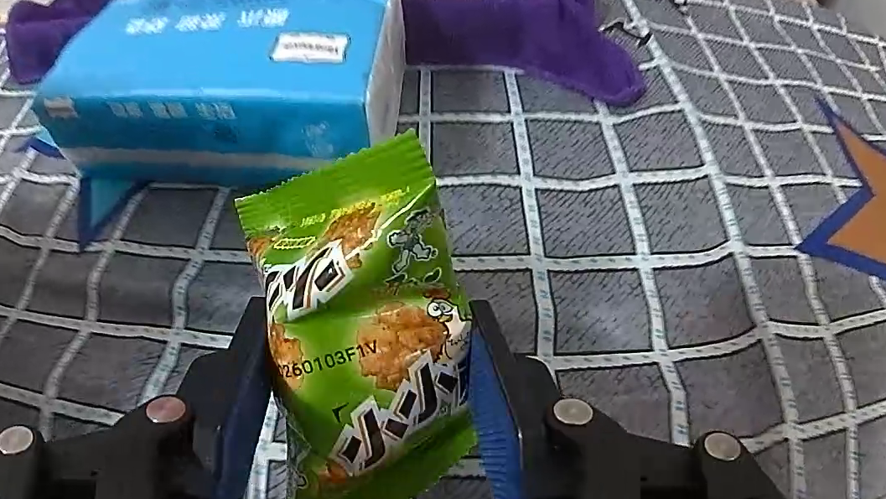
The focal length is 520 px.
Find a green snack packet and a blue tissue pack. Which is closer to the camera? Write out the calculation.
Green snack packet: pixel (365, 301), depth ≈ 10.2 cm
Blue tissue pack: pixel (258, 81), depth ≈ 17.6 cm
Comparison: 10.2 < 17.6
Closer to the camera: green snack packet
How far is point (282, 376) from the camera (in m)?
0.10
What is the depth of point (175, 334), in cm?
17.3
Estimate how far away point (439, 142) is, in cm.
22.4
